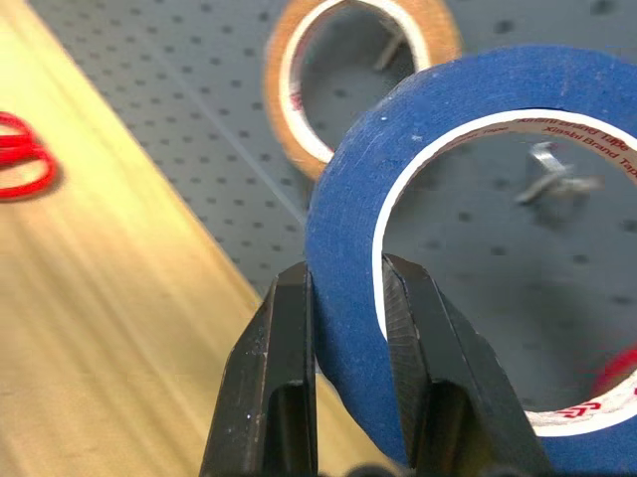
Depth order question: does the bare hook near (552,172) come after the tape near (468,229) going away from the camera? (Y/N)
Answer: N
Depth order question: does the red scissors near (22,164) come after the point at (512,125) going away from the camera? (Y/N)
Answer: Y
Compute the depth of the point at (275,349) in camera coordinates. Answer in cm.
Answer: 6.8 cm
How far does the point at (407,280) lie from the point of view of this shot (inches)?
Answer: 3.3 in
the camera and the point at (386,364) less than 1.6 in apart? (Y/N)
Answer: N
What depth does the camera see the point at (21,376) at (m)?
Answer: 0.216 m
